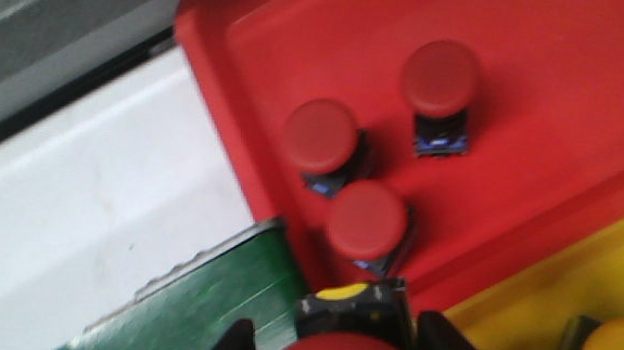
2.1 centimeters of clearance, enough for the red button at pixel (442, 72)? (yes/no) no
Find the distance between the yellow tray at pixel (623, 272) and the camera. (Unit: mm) Estimated at 292 millimeters.
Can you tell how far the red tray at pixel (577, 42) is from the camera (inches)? Depth: 12.7 inches.
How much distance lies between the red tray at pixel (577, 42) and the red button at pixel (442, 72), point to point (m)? About 0.120 meters, straight-line.
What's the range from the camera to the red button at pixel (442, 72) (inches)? The camera is 10.1 inches from the red button at pixel (442, 72).
